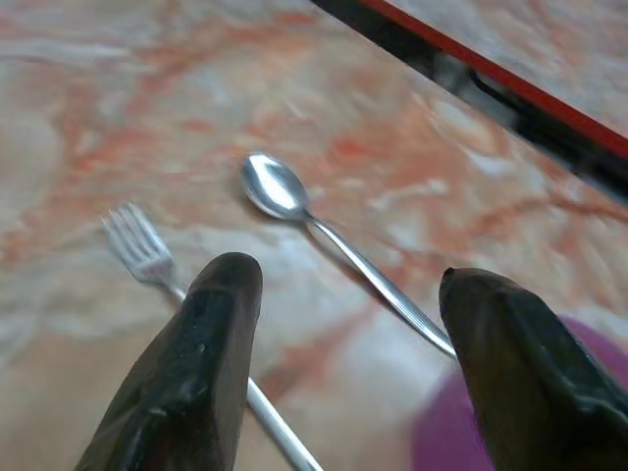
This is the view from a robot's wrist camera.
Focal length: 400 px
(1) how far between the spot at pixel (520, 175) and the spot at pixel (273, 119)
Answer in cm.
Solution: 21.3
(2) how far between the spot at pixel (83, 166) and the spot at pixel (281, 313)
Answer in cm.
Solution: 18.4
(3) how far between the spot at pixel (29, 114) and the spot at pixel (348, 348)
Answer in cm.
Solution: 31.0
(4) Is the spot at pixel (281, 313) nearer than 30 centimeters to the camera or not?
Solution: yes
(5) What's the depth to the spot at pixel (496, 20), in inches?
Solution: 21.7
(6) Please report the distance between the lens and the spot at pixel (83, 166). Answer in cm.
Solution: 28.4
